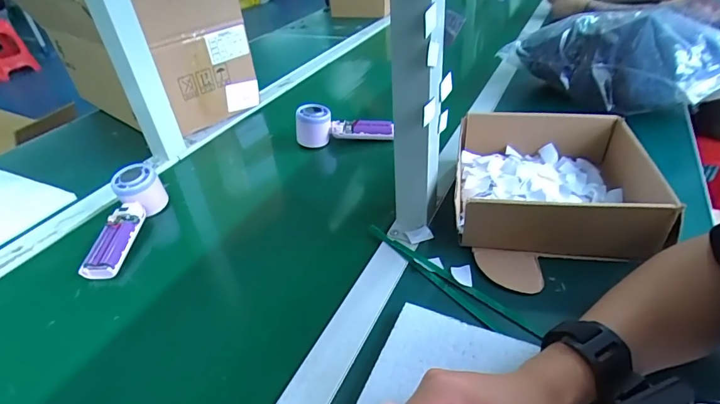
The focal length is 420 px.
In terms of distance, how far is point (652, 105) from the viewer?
0.65 metres

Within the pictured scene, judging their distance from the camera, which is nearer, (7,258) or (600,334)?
(600,334)

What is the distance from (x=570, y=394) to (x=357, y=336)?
0.18 meters

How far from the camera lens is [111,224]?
518 millimetres

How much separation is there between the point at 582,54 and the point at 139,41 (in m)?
0.70

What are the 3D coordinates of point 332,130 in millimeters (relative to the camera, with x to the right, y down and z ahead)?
(-46, -119, 686)

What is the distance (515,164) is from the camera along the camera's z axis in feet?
1.78

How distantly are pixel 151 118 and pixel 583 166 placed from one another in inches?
24.95

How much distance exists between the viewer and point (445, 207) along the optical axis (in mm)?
538

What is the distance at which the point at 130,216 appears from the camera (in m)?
0.53

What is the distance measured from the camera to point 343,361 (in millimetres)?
372

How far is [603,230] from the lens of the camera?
1.377 feet

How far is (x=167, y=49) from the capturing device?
0.67 m

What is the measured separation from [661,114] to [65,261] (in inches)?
35.47

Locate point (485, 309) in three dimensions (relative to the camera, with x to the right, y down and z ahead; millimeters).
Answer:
(122, 105, 404)

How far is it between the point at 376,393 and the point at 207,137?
0.58 m

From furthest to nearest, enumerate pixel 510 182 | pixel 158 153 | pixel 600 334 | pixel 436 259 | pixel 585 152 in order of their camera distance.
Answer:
1. pixel 158 153
2. pixel 585 152
3. pixel 510 182
4. pixel 436 259
5. pixel 600 334

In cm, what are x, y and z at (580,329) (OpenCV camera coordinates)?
(16.5, 9.5, 31.1)

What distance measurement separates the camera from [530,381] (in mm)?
285

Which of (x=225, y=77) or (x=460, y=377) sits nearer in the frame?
(x=460, y=377)

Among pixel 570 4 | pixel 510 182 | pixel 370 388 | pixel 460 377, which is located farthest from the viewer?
pixel 570 4

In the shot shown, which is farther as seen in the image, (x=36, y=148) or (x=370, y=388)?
(x=36, y=148)

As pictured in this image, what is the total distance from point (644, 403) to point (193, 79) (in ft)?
2.39
